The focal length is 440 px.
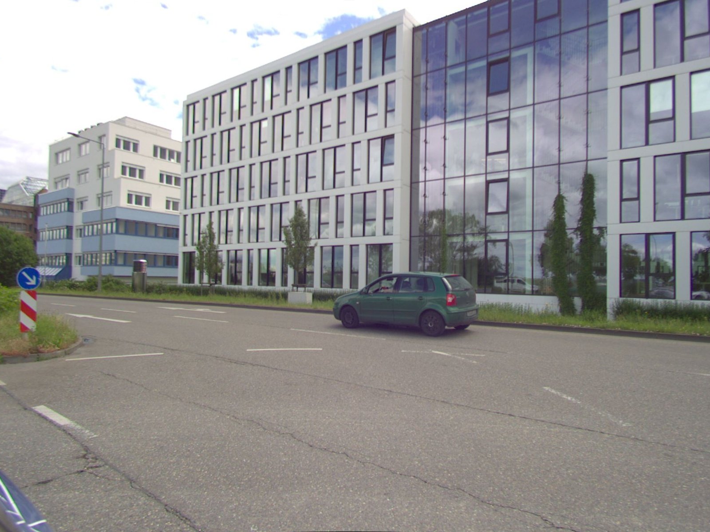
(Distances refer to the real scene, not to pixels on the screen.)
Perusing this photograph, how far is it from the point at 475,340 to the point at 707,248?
2183 centimetres

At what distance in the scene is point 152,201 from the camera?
2224 inches

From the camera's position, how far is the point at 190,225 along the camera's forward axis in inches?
1653

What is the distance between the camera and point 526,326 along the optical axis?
11169 mm

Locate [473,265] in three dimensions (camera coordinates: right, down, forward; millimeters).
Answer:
(8388, -45, 31378)

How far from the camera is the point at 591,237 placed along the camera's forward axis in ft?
75.1

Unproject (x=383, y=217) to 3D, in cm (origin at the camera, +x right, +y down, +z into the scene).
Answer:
(185, -312, 2930)

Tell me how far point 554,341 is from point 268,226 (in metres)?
29.1

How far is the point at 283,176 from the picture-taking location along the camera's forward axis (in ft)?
115

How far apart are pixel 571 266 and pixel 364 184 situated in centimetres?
1395

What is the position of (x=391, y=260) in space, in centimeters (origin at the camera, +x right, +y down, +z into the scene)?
(286, -43, 3479)

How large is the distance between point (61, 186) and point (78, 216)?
25.7 feet

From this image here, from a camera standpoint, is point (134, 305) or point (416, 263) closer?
point (134, 305)

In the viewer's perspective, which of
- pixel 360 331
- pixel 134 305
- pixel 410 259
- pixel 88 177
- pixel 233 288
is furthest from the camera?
pixel 88 177

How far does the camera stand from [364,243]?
98.4 ft

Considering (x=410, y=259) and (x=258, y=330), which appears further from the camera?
(x=410, y=259)

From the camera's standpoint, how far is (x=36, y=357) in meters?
7.42

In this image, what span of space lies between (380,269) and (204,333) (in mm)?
19261

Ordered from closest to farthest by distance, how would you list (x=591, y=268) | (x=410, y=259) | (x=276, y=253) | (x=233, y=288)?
(x=591, y=268)
(x=410, y=259)
(x=276, y=253)
(x=233, y=288)

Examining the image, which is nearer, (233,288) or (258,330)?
(258,330)

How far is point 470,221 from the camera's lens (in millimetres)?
31434

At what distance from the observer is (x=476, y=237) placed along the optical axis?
88.4 feet

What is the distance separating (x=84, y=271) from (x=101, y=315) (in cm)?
4761
